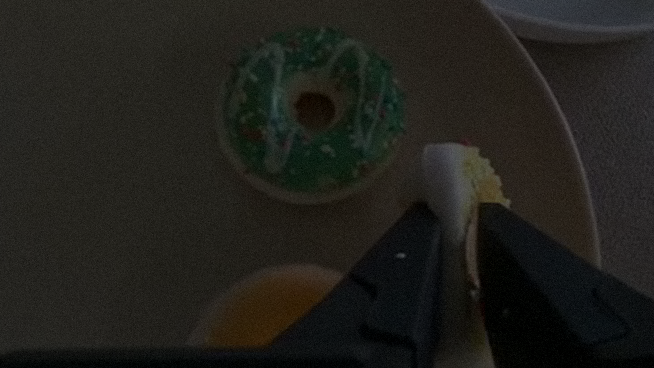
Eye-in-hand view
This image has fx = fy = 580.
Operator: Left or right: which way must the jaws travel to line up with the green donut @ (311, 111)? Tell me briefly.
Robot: Left, that's it.
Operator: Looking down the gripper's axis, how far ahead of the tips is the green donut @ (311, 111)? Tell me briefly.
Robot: Roughly 2.1 inches.
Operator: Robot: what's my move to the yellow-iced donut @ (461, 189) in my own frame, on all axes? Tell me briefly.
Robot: Shift 0.1 inches to the left, 0.3 inches up and 0.1 inches back.
